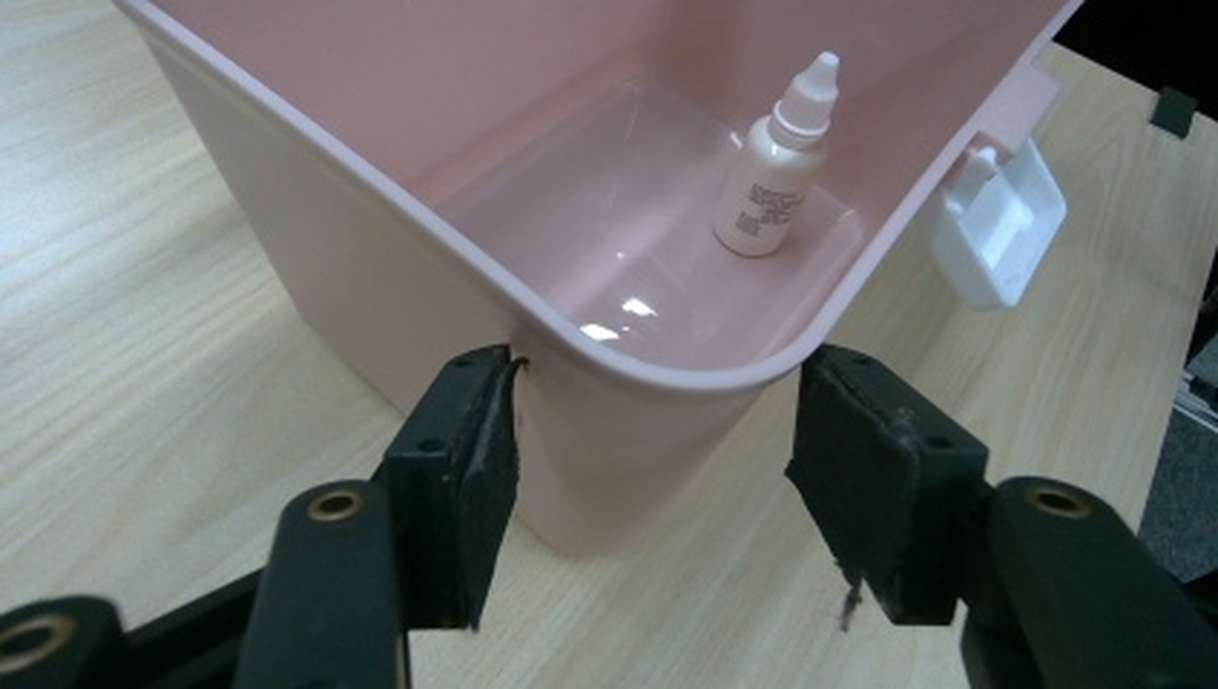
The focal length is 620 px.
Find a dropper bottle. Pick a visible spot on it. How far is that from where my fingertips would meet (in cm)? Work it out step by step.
Where the fingertips would meet: pixel (665, 380), depth ~ 11.2 cm
Dropper bottle: pixel (777, 162), depth ~ 22.4 cm
Ahead = object depth - fingertip depth = 22.4 - 11.2 = 11.2 cm
Right of the fingertips ~ 5.1 cm
Down from the fingertips ~ -7.2 cm
Distance = sqrt(ahead**2 + right**2 + down**2) = sqrt(11.2**2 + 5.1**2 + (-7.2)**2) = 14.3 cm
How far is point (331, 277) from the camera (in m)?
0.152
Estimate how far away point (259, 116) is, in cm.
9.6
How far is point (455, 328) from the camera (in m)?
0.101
